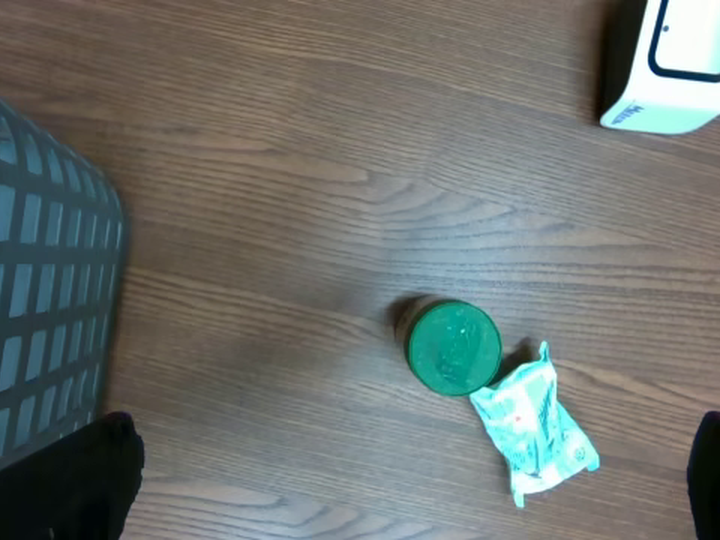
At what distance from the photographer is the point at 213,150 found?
414 millimetres

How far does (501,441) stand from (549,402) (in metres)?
0.051

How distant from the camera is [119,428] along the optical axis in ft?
0.296

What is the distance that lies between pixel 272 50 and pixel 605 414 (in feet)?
1.407

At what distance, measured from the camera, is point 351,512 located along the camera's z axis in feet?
1.357

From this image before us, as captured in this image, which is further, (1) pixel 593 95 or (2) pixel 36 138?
(1) pixel 593 95

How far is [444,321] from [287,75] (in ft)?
0.814

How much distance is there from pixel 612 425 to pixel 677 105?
27.3 cm

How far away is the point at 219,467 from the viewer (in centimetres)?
41.2

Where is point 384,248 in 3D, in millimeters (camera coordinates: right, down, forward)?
(22, -18, 416)

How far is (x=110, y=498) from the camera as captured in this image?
0.290 feet

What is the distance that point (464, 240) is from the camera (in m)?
0.417

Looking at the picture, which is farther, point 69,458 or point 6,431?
point 6,431

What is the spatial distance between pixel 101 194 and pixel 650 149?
444 mm

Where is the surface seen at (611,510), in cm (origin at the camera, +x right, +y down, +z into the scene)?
(22.4, 21.5, 41.8)

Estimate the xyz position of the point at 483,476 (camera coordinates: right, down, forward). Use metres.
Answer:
(0.108, 0.179, 0.416)

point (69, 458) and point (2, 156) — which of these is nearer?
point (69, 458)

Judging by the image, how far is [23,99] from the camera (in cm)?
41.2

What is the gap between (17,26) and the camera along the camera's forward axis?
0.412 meters

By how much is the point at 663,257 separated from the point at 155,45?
1.564 feet

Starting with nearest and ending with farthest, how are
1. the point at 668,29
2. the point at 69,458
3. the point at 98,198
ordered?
1. the point at 69,458
2. the point at 98,198
3. the point at 668,29

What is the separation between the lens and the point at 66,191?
0.910ft

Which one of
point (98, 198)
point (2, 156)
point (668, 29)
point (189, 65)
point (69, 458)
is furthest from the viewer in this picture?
point (189, 65)
